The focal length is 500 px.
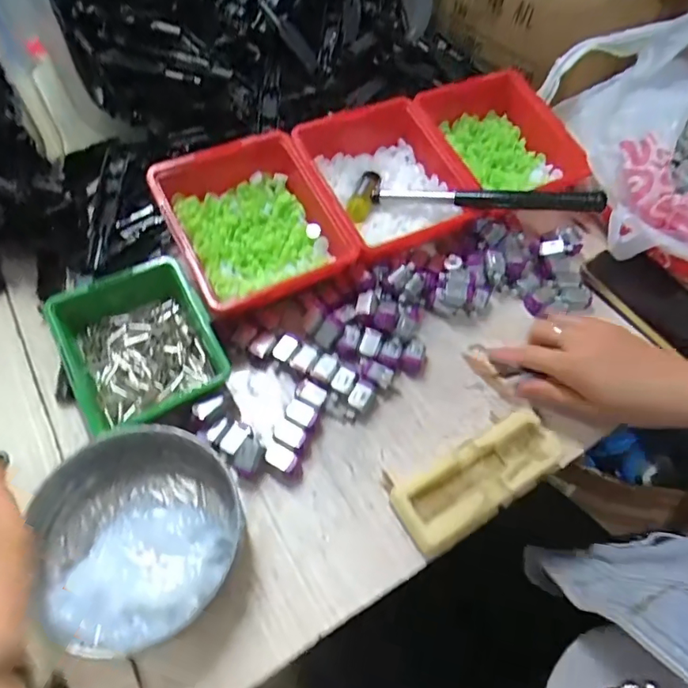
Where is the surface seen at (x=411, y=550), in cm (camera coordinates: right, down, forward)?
(4.9, 15.0, 36.4)

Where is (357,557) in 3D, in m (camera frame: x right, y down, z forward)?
(0.009, 0.155, 0.363)

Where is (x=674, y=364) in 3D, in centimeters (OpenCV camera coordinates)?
(24.0, 1.5, 36.3)

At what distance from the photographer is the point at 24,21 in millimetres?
467

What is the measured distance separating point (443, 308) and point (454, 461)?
0.159 metres

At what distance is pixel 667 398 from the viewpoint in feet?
1.215

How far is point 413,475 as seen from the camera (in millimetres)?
398

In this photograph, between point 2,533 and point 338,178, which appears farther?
point 338,178

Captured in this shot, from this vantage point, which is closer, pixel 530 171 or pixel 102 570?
pixel 102 570

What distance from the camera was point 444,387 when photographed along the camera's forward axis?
0.444 meters

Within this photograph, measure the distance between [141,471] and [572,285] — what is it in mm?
429

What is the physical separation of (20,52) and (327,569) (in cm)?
53.4

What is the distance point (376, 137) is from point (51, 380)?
1.379 ft

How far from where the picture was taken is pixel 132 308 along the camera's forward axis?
16.98 inches

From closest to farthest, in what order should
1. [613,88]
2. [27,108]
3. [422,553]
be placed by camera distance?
[422,553] < [27,108] < [613,88]

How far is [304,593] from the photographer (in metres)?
0.349

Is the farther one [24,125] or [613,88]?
[613,88]

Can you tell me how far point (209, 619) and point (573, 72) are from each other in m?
0.644

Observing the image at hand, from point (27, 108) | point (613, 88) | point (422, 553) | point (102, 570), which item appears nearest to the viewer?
point (102, 570)

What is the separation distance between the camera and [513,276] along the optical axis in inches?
19.47

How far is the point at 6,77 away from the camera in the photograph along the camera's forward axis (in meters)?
0.462

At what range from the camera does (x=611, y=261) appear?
511 millimetres

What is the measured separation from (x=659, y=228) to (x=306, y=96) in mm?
436
